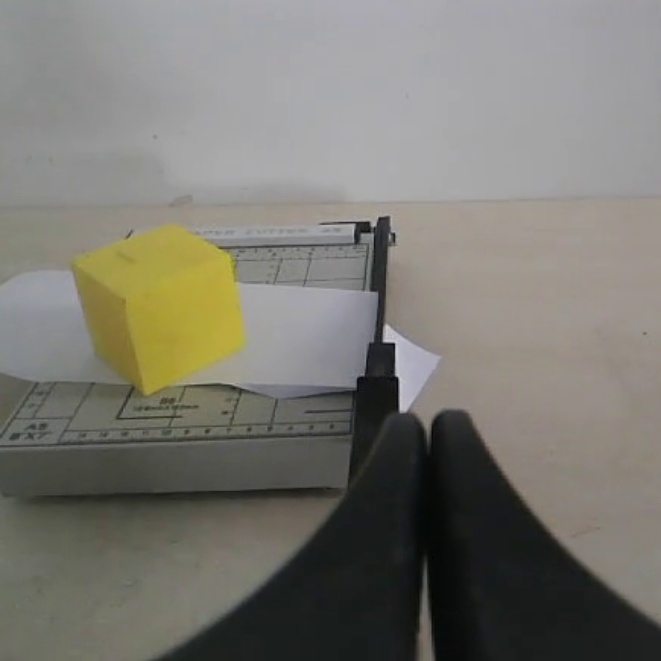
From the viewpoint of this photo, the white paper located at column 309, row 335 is 0.449 metres away.
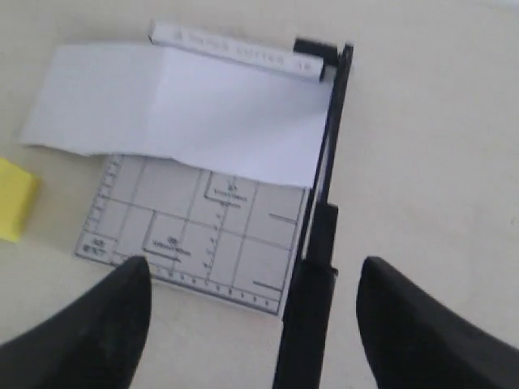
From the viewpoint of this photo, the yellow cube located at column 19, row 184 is 0.366 metres away.
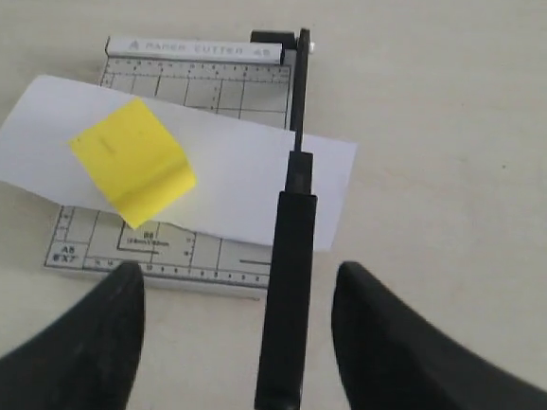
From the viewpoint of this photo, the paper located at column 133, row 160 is 0.327 metres away.
